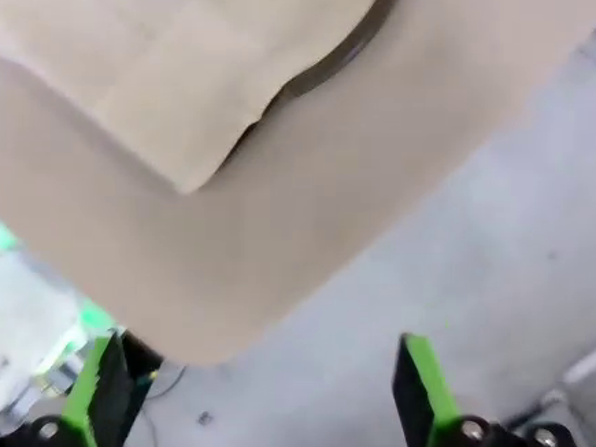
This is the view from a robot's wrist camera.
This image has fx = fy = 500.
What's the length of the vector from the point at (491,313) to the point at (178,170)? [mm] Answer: 1298
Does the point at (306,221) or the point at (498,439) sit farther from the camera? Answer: point at (306,221)
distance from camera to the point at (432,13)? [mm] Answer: 283
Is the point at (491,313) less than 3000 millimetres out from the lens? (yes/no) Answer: yes
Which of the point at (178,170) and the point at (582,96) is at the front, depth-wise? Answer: point at (178,170)
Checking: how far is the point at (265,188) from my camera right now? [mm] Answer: 344
